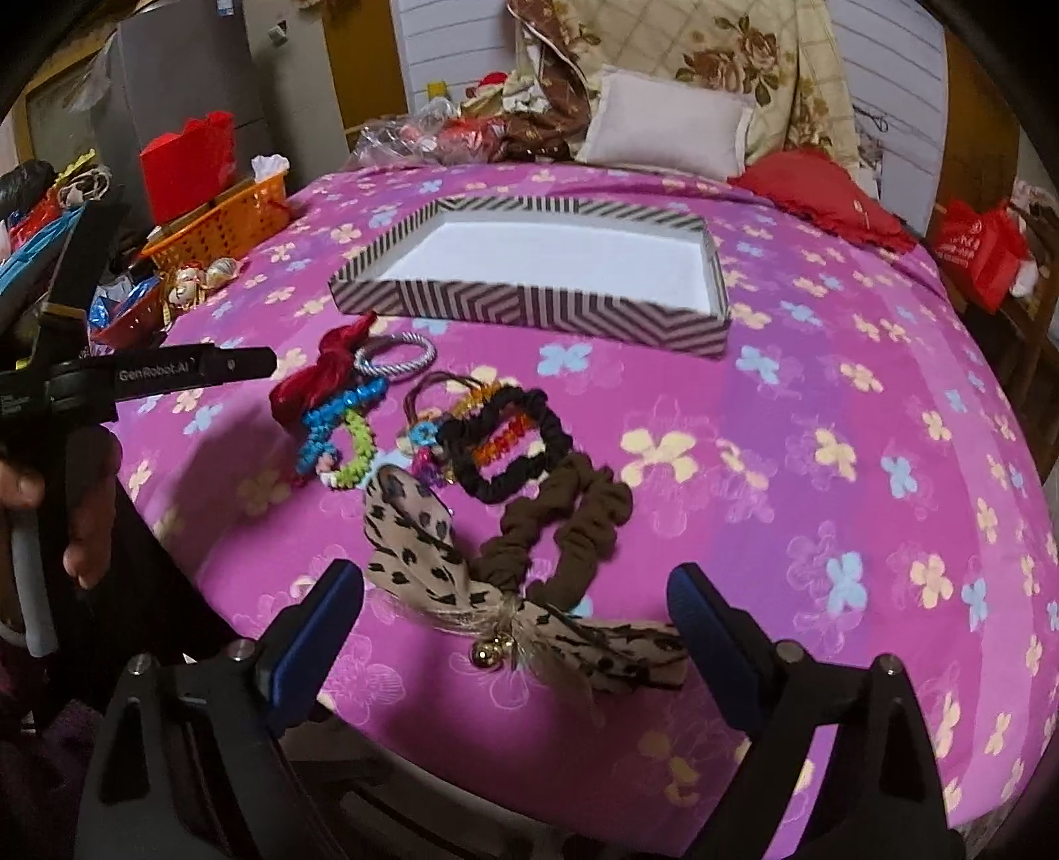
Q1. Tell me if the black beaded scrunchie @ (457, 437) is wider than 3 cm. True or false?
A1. true

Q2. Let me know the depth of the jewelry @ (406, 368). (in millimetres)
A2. approximately 261 mm

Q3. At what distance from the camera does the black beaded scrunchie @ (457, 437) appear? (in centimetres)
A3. approximately 21.0 cm

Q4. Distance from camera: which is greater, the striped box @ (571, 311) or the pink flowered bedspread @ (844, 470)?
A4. the striped box

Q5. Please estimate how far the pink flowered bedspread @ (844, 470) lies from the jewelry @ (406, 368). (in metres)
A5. approximately 0.294 m

